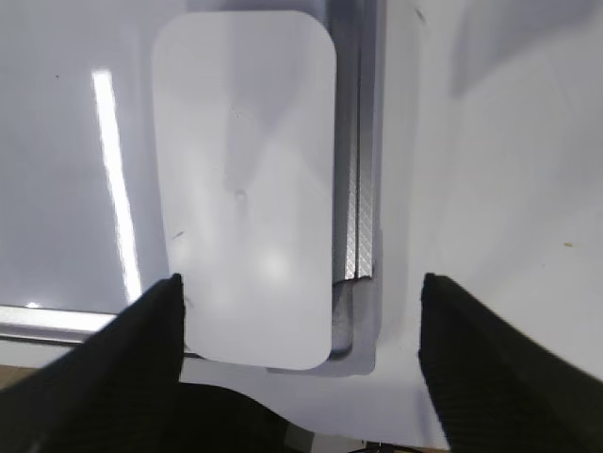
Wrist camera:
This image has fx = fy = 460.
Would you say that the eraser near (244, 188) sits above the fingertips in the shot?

Yes

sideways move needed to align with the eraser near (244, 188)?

1.8 cm to the left

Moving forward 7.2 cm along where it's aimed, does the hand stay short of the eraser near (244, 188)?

No

